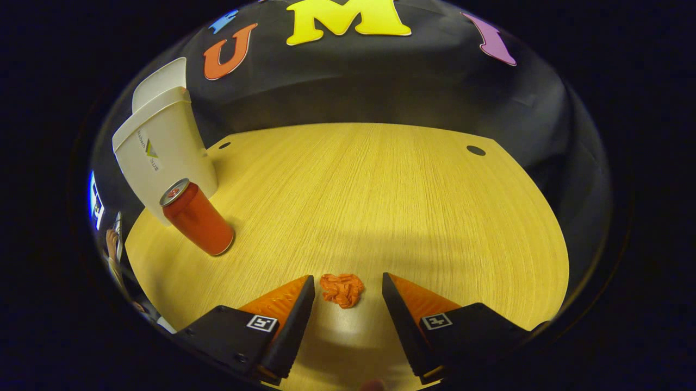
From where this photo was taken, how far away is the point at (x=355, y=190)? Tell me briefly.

I'd estimate 10.6 in.

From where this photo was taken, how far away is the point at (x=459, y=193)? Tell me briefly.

I'd estimate 9.7 in.

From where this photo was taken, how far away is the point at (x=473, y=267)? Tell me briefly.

I'd estimate 6.0 in.

